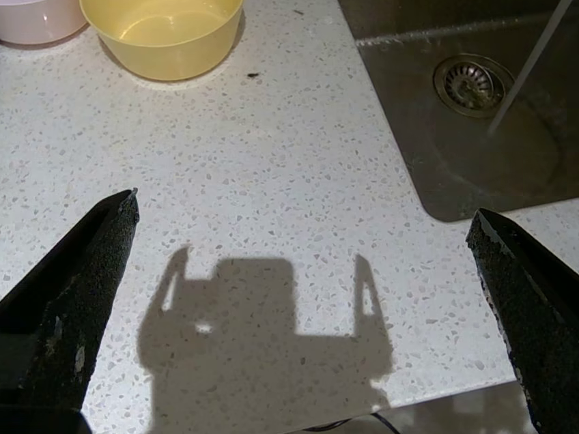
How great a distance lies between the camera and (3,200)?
0.941ft

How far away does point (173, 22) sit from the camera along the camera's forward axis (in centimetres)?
36.5

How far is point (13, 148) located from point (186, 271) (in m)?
0.16

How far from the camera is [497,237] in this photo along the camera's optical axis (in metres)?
0.11

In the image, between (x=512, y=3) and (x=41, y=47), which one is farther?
(x=512, y=3)

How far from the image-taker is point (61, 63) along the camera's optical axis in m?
0.34

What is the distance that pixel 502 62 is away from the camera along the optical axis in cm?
69.0

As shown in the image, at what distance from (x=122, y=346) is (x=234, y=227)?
9.9 cm

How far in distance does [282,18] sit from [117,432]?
1.101ft

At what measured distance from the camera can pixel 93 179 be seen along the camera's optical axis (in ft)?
0.97

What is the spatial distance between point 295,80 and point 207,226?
0.14 m

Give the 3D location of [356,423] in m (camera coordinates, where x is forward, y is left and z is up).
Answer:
(0.246, -0.037, -0.115)

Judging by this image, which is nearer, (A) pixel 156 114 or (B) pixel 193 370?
(B) pixel 193 370

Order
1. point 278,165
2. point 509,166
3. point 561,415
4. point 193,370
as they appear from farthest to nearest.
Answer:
point 509,166
point 278,165
point 193,370
point 561,415

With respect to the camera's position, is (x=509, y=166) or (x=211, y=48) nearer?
(x=211, y=48)

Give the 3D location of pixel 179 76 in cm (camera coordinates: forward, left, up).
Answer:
(33.1, 8.3, 10.6)

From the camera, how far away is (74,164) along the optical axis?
0.30m

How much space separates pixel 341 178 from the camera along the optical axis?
1.020 feet

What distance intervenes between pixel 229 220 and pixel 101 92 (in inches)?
5.83

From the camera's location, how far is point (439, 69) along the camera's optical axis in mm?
678

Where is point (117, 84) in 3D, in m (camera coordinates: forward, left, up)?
(0.336, 0.132, 0.102)

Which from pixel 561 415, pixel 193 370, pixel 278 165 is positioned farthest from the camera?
pixel 278 165

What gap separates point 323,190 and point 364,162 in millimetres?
38
